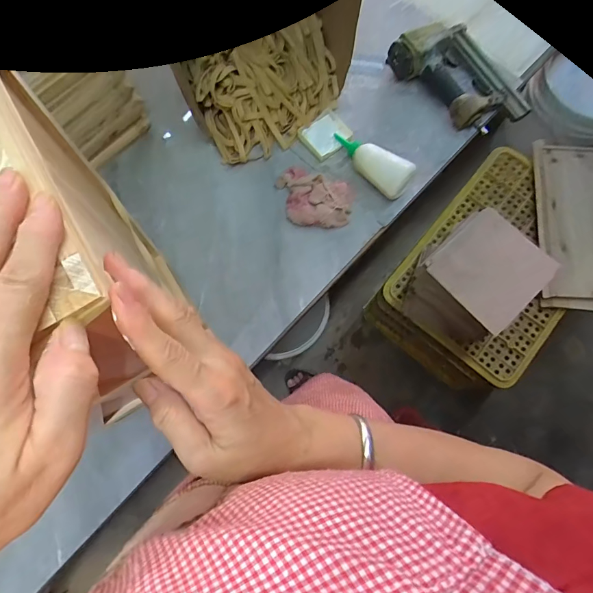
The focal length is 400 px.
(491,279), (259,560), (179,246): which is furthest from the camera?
(491,279)

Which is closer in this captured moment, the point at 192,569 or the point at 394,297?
the point at 192,569

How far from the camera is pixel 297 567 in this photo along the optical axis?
0.539 ft

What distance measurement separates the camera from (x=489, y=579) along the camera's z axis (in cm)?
15.5

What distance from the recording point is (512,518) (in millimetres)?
194

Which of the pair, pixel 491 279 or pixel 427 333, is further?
pixel 427 333

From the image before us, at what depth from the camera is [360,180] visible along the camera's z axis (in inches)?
26.69

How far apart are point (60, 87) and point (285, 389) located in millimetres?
942

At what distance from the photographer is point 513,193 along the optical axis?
3.516 ft

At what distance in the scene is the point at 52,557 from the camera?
570 mm

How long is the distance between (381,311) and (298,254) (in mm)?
554

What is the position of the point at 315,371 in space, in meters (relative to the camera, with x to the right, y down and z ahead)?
(0.059, 0.236, 1.257)

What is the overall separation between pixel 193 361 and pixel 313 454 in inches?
4.32

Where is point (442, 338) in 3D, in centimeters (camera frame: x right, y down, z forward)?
(36.7, 10.6, 100.5)

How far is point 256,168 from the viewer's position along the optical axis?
70.4cm

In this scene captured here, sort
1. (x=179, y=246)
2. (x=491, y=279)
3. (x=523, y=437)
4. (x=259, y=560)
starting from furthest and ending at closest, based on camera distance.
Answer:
(x=523, y=437)
(x=491, y=279)
(x=179, y=246)
(x=259, y=560)

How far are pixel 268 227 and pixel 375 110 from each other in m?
0.292

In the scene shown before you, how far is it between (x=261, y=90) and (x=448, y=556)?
0.683 m

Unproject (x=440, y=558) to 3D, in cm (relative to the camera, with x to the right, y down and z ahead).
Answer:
(5.9, 10.8, 16.4)

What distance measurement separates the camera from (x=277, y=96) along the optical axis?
67.1 centimetres

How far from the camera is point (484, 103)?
67.8 centimetres

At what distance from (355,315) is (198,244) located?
718mm

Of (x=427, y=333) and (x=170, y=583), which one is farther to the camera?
(x=427, y=333)
